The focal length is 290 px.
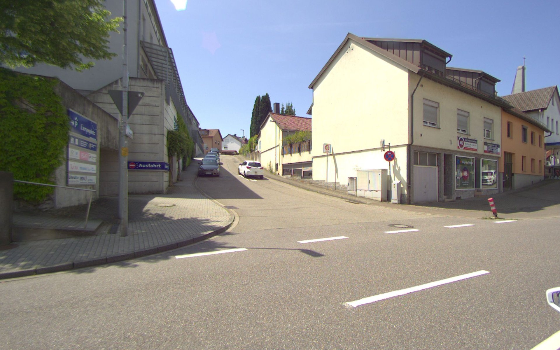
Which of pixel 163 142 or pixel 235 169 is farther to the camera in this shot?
pixel 235 169

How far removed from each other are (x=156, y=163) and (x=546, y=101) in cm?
4373

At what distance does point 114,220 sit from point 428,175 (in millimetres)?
16614

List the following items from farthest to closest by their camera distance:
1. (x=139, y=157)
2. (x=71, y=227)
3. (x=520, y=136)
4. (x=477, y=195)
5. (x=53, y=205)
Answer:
(x=520, y=136)
(x=477, y=195)
(x=139, y=157)
(x=53, y=205)
(x=71, y=227)

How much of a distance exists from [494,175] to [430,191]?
956cm

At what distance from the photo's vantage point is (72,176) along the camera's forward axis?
30.6 feet

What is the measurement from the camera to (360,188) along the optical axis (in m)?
17.7

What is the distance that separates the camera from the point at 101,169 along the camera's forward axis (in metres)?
15.2

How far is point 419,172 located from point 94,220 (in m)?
16.2

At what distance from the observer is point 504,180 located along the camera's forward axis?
24.5m

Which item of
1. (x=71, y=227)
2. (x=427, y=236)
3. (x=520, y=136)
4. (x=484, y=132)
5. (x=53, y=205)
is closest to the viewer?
(x=71, y=227)

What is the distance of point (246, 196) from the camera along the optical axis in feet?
51.6

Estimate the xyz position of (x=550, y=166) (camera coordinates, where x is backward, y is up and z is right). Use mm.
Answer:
(-35024, 1227, 32720)

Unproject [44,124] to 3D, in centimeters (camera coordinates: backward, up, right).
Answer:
(-817, 142, -677)

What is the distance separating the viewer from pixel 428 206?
1491 cm

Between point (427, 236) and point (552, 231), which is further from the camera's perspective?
point (552, 231)

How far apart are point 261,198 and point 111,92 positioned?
904 cm

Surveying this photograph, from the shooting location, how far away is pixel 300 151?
24658mm

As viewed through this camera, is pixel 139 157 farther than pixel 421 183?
No

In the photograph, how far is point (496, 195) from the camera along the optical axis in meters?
20.5

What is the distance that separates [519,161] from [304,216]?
27212 mm

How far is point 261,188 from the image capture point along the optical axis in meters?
18.9

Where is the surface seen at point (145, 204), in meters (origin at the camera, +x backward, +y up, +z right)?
(-11.28, -1.04, -5.37)
